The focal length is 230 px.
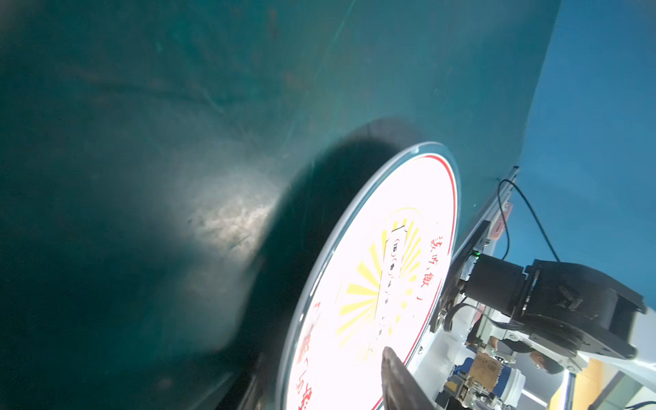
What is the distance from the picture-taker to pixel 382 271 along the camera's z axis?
135 mm

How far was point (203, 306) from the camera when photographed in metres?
0.071

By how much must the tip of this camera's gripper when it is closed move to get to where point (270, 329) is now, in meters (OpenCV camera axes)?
(-0.021, -0.011, 0.001)

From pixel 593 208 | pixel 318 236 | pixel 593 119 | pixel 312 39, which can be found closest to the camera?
pixel 312 39

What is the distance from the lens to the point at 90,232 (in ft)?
0.157

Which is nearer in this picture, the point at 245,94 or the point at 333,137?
the point at 245,94

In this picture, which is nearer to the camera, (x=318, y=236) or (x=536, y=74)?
(x=318, y=236)

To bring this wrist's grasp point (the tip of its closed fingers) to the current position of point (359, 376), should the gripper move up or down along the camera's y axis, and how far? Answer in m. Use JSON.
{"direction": "down", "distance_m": 0.037}

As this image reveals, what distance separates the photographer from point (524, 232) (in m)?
0.537

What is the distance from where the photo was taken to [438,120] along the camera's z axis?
15.5 cm

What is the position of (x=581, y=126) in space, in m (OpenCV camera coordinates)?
(0.454, -0.165, 0.403)

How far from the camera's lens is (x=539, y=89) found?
1.354ft

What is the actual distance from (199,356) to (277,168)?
62 mm

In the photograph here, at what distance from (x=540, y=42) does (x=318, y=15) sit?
40.4cm

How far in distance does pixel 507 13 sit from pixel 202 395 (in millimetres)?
306

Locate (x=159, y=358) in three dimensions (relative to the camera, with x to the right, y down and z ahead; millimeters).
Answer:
(-47, 35, 65)

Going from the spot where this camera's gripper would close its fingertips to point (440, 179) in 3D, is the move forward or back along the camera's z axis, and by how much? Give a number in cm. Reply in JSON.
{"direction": "forward", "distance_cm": 4.0}

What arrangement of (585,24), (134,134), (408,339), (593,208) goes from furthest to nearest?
(593,208) → (585,24) → (408,339) → (134,134)

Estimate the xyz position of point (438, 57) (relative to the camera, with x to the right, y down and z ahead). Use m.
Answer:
(0.065, -0.089, 0.129)

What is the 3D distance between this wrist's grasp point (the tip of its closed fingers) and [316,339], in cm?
0.9

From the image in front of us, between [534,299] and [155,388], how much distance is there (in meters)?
0.347

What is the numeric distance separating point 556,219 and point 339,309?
0.619 m

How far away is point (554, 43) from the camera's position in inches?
14.39

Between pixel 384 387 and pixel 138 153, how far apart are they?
0.320 feet

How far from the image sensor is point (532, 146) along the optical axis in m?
0.457

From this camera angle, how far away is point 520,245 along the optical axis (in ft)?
1.830

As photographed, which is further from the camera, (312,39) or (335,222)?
(335,222)
